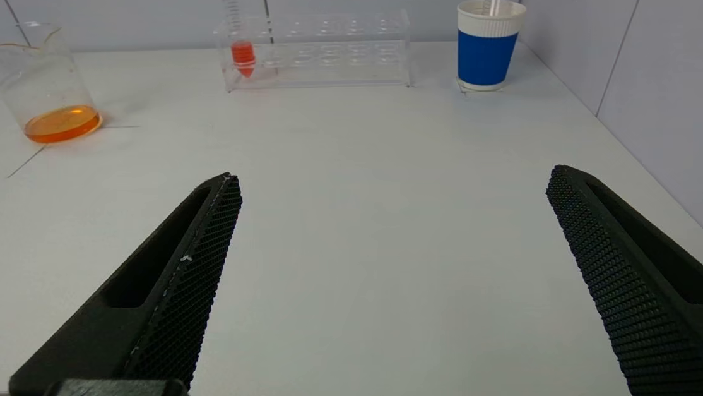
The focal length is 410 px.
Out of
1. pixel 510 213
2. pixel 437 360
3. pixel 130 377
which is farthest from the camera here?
pixel 510 213

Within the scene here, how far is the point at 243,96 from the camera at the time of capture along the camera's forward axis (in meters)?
0.517

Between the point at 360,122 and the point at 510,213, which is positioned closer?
the point at 510,213

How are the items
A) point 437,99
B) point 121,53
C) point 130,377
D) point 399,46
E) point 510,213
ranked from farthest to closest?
1. point 121,53
2. point 399,46
3. point 437,99
4. point 510,213
5. point 130,377

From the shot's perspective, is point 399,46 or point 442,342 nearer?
point 442,342

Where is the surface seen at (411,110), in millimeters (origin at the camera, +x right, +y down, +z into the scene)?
(68, -99, 467)

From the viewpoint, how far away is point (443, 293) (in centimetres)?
26.4

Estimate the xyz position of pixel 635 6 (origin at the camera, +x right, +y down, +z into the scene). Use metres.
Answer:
(0.261, -0.175, 0.367)

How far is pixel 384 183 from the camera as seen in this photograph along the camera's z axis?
0.361 meters

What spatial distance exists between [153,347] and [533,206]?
0.314 m

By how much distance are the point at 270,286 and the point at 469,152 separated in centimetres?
23.1

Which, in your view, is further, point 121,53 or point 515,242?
point 121,53

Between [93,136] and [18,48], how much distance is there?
0.101m

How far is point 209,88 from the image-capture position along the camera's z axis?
1.781ft

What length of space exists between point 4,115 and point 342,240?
47.0 centimetres

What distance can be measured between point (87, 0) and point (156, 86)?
235 millimetres

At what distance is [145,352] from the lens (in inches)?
2.81

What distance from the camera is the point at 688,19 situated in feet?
1.008

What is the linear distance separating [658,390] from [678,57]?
351mm

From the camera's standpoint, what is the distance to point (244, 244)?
12.19 inches

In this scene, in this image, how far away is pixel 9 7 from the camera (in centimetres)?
65.5

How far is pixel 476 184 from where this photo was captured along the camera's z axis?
355 millimetres

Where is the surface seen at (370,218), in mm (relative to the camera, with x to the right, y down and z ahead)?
(15, 16, 325)
